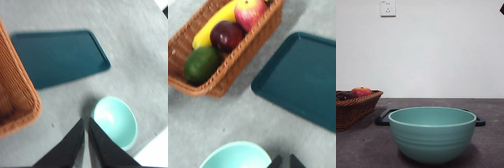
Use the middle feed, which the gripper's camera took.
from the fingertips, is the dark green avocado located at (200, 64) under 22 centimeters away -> No.
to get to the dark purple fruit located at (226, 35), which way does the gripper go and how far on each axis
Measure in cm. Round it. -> Left: 11 centimeters, then up: 3 centimeters, then forward: 38 centimeters.
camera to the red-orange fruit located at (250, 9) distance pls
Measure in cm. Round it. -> 47 centimeters.
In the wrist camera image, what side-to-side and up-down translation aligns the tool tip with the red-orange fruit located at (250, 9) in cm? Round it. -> Left: 7 centimeters, then up: 8 centimeters.
